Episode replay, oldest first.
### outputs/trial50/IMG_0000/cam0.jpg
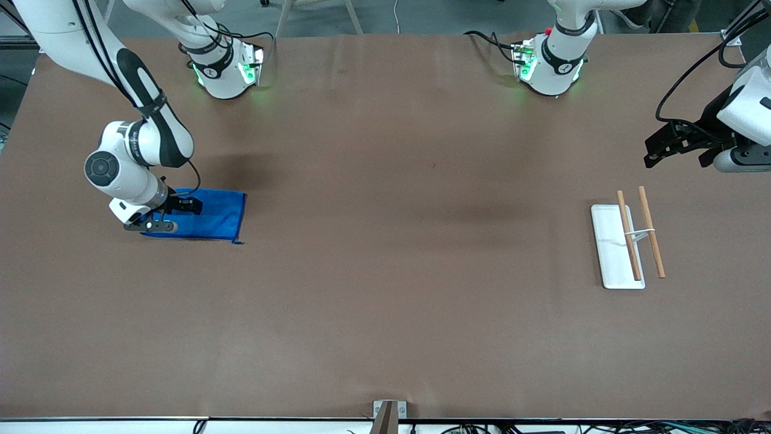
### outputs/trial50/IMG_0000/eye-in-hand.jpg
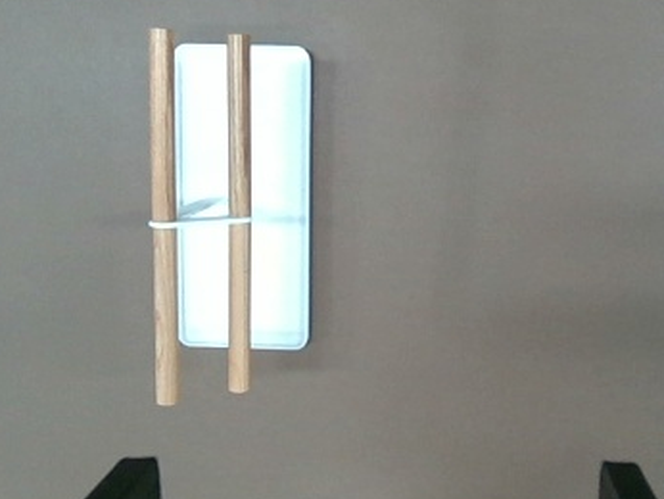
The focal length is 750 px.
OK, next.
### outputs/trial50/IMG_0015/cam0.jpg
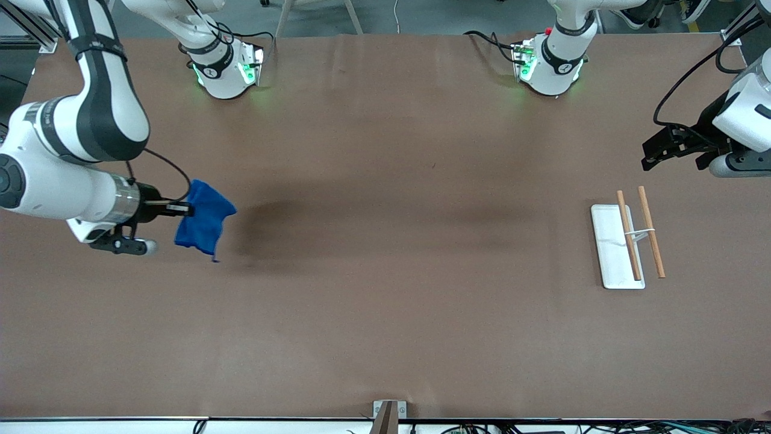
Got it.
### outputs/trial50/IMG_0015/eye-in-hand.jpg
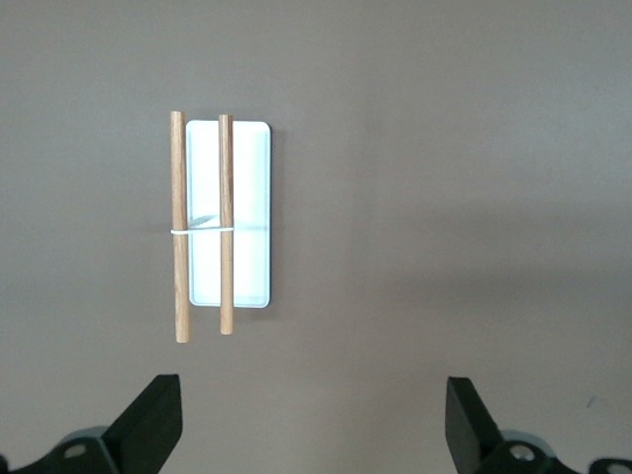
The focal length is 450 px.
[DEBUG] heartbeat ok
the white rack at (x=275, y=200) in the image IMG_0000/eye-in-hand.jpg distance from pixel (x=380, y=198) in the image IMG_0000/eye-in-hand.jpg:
0.084 m.
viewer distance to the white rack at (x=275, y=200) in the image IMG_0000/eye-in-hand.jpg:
0.602 m.
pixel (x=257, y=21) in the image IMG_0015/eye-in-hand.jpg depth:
0.567 m.
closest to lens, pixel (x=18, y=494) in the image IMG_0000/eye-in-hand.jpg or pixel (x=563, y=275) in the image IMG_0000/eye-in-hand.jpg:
Pixel (x=563, y=275) in the image IMG_0000/eye-in-hand.jpg.
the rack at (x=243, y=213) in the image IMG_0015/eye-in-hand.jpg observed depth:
0.591 m.
